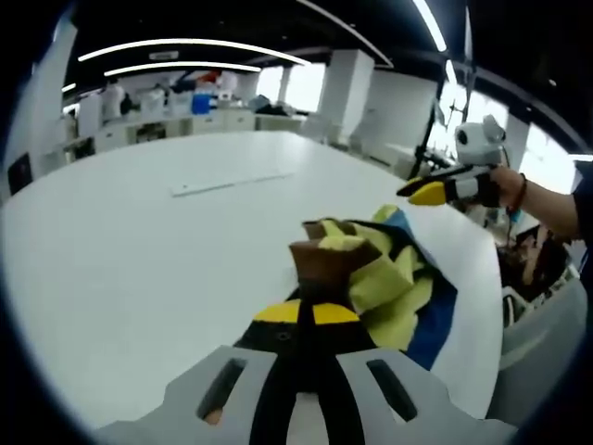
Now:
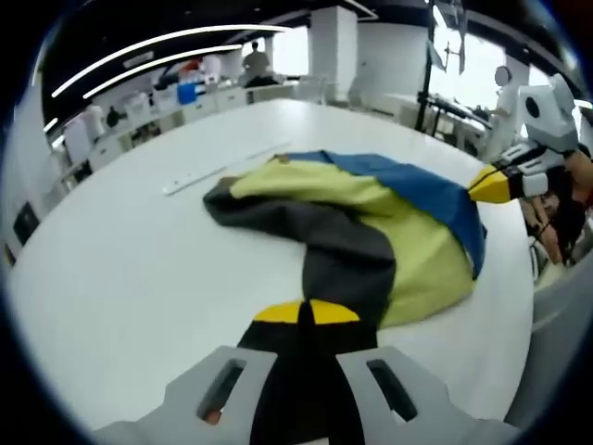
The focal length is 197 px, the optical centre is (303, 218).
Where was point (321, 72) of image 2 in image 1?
[330, 112]
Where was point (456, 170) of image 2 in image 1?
[438, 221]
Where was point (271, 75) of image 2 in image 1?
[281, 106]
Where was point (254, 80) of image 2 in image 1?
[265, 107]
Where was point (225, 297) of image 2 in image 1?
[220, 293]
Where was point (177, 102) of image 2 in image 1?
[190, 109]
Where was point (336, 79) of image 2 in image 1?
[342, 121]
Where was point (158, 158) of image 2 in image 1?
[167, 160]
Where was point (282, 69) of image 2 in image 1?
[293, 102]
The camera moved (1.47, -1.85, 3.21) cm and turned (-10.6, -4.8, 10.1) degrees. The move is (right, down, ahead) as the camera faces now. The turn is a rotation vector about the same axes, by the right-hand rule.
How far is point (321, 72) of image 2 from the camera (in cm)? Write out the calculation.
Same point in image 1: (330, 112)
Lens distortion: too large to triangulate
Estimated depth ≈ 342.4 cm
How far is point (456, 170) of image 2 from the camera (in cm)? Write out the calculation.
Same point in image 1: (438, 221)
Lens distortion: too large to triangulate
Estimated depth ≈ 35.5 cm
